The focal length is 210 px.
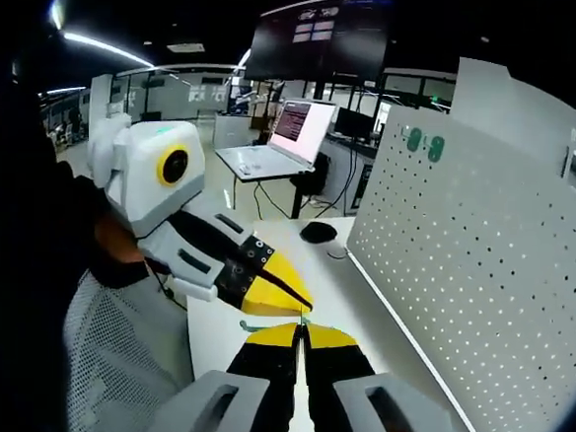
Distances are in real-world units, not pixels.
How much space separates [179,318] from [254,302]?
0.25 meters

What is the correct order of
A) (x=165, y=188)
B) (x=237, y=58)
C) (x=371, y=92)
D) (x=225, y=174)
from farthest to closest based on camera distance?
1. (x=237, y=58)
2. (x=371, y=92)
3. (x=225, y=174)
4. (x=165, y=188)

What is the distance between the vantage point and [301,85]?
4.43 meters

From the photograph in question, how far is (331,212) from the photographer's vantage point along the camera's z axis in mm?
2478

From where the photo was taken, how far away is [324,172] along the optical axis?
8.546 ft

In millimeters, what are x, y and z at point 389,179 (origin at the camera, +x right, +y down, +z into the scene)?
(200, -76, 377)

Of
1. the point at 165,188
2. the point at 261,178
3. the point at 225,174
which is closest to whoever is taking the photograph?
the point at 165,188

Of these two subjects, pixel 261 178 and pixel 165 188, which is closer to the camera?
pixel 165 188

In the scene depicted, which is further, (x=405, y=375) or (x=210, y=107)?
(x=210, y=107)

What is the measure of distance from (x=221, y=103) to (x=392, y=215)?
238.97 inches

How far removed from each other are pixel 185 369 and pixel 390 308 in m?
0.40

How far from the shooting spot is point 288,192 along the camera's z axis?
273.1cm

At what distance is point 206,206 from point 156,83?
6751mm

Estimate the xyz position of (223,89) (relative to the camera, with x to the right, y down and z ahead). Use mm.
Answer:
(-1866, -3605, 4933)

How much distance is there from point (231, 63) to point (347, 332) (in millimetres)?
6441

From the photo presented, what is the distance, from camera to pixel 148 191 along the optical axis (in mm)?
104

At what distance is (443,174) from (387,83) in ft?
15.21

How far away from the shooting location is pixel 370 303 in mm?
378

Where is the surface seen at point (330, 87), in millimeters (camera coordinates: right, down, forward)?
(1075, -3399, 4646)

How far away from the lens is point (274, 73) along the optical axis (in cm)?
64.5

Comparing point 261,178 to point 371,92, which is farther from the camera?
point 371,92

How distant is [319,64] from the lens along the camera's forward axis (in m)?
0.51

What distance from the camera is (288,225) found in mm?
587
